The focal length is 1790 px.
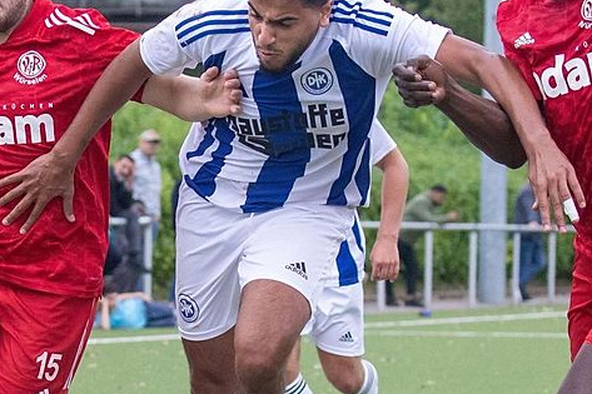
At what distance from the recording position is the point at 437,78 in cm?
526

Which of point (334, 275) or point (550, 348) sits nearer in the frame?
point (334, 275)

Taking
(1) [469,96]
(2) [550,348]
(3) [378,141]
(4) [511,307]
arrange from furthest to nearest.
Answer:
(4) [511,307], (2) [550,348], (3) [378,141], (1) [469,96]

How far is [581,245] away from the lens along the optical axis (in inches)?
224

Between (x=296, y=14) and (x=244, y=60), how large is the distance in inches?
13.3

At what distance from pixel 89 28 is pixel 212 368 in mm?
1268

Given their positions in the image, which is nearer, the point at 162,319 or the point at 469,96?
the point at 469,96

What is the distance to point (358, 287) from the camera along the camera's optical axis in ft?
28.3

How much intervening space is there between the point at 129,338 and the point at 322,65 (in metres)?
11.4

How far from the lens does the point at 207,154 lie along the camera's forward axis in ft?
20.4

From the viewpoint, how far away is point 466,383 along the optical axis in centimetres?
1321

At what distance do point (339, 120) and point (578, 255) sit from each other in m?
0.90

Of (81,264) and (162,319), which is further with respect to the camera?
(162,319)

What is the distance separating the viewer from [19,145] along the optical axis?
580 cm

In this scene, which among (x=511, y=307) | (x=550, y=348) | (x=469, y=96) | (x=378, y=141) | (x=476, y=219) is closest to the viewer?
(x=469, y=96)

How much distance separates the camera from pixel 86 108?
5687 mm

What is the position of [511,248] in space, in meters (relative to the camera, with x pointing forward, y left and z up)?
(27.98, -3.36, -0.80)

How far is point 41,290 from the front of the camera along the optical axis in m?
5.77

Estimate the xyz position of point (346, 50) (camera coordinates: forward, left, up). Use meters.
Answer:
(5.82, -0.16, 0.47)

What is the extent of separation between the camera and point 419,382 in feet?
43.6

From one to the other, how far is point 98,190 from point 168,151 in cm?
1732

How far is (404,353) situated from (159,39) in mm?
10328

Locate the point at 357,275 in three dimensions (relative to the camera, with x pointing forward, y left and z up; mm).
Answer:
(8519, -292, -375)
